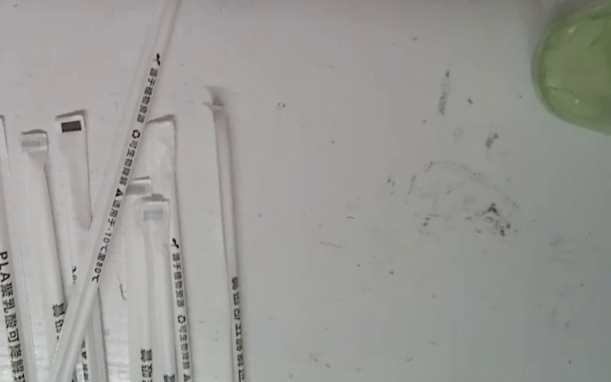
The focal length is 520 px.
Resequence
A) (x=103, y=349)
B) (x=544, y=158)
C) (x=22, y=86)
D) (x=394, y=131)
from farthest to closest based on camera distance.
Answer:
1. (x=544, y=158)
2. (x=394, y=131)
3. (x=103, y=349)
4. (x=22, y=86)

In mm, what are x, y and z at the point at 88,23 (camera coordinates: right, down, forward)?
(-109, -79, 241)

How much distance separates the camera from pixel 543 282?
12.86 inches

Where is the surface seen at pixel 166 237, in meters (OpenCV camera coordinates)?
(-0.072, 0.023, 0.265)

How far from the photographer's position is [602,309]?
0.34 meters

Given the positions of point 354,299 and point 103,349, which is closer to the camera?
point 103,349

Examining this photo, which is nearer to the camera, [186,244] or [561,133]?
[186,244]

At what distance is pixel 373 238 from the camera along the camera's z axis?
298 mm

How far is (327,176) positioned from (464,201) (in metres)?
0.07

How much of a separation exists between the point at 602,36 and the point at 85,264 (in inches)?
9.90

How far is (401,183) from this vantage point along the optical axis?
0.978 feet

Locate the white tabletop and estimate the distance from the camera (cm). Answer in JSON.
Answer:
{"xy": [454, 360], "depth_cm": 31.9}

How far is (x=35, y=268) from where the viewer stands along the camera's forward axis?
248mm

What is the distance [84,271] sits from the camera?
25.4cm

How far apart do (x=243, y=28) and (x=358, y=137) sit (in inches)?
3.15

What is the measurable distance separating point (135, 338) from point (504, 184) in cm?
20.7

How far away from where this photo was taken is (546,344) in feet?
1.09

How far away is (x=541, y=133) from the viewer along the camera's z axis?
0.32 meters
